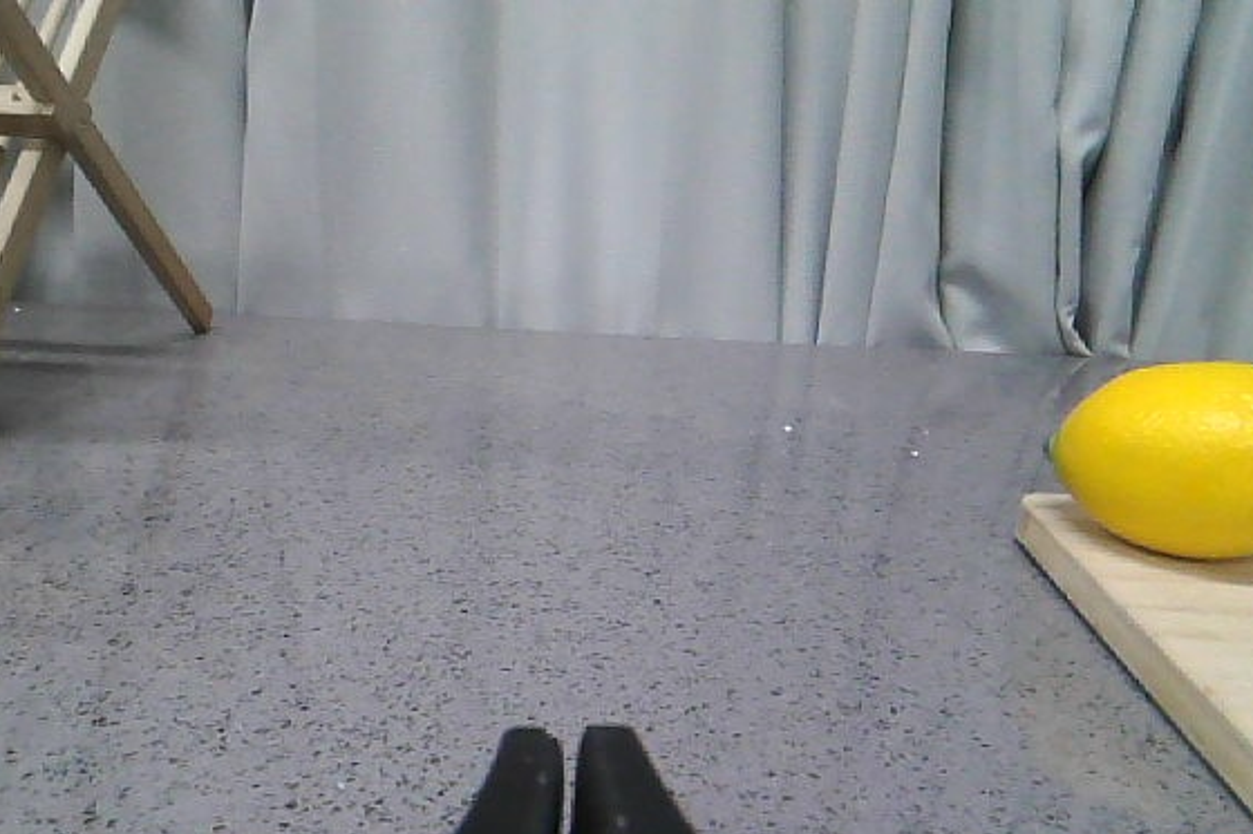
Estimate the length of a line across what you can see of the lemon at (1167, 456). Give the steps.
True span ≈ 6.3 cm
Endpoints: (1167, 365), (1167, 553)
Span in the image = 553 − 365 = 188 px
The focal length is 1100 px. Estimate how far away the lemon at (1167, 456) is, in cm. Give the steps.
Distance from the camera = focal length × true span ÷ span in the image = 1100 × 6.3 ÷ 188 = 36.9 cm
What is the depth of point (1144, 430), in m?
0.362
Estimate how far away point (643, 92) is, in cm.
71.8
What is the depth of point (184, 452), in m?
0.505
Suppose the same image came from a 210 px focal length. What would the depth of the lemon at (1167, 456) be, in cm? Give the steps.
Distance from the camera = focal length × true span ÷ span in the image = 210 × 6.3 ÷ 188 = 7.0 cm
